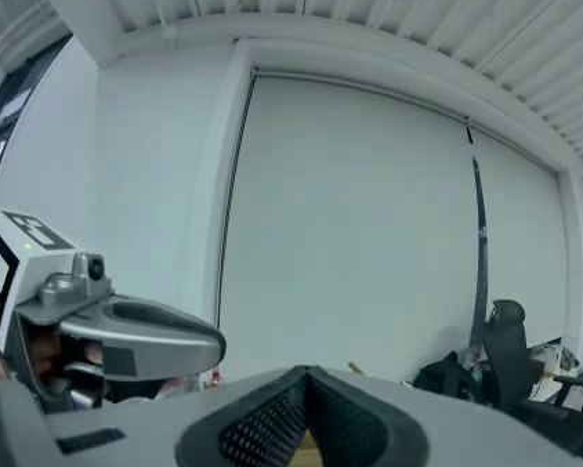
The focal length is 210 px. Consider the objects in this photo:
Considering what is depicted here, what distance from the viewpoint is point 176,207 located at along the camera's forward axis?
959 millimetres

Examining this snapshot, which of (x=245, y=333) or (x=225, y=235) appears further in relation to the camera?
(x=225, y=235)

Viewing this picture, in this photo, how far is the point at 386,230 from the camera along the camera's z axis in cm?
118.1

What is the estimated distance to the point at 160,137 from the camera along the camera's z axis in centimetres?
103.3

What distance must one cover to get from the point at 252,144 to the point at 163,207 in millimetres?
632

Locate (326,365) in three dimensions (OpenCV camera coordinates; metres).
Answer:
(0.189, 0.729, 0.990)

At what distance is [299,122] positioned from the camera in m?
1.294

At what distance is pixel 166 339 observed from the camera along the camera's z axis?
0.342ft

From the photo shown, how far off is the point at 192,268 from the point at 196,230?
0.175 meters

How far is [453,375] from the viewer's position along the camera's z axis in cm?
77.8

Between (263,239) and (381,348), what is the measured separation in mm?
950

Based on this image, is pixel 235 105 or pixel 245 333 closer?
pixel 245 333

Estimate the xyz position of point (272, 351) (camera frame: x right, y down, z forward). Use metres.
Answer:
(-0.108, 0.621, 0.983)

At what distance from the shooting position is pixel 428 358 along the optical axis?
1045 mm

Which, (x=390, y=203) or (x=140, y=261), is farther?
(x=390, y=203)

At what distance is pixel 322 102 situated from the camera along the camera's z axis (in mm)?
1340

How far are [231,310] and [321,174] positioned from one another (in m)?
0.917

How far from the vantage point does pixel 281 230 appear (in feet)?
3.724

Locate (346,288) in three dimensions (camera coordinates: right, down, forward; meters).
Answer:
(0.304, 0.301, 1.095)

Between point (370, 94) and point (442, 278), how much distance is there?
1.432 meters

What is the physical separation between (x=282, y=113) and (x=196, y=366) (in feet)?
4.847
